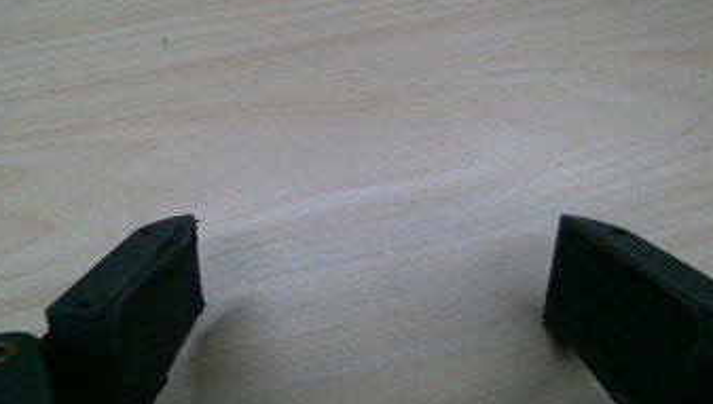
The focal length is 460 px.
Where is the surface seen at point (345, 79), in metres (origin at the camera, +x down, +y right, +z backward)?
(-0.038, -0.004, -0.146)

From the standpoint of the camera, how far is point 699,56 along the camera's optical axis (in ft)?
0.478

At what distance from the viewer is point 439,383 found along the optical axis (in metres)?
0.098

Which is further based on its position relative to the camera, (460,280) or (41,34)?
(41,34)

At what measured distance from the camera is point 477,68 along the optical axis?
0.146m

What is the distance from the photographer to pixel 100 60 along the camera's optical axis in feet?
0.509

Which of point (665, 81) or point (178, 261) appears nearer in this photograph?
point (178, 261)

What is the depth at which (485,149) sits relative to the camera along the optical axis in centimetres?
13.0

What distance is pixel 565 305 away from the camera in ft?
0.294

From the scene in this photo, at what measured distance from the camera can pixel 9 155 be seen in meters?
0.135

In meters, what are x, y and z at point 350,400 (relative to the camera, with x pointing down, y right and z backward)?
(0.043, -0.001, -0.097)

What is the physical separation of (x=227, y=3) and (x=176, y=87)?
1.69 inches

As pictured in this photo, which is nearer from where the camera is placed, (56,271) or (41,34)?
(56,271)

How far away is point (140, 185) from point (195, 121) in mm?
26

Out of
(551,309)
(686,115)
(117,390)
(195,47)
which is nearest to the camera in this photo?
(117,390)

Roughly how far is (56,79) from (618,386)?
0.585ft

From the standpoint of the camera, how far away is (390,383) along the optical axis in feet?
0.322

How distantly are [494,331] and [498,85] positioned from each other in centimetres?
7.6

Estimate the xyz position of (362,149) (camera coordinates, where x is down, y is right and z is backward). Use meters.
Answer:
(-0.015, 0.002, -0.131)

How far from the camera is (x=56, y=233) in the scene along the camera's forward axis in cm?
12.0

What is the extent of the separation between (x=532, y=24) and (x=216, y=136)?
108 mm

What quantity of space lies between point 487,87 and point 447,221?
48mm

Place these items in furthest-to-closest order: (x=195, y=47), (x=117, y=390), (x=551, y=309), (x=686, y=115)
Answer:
(x=195, y=47)
(x=686, y=115)
(x=551, y=309)
(x=117, y=390)
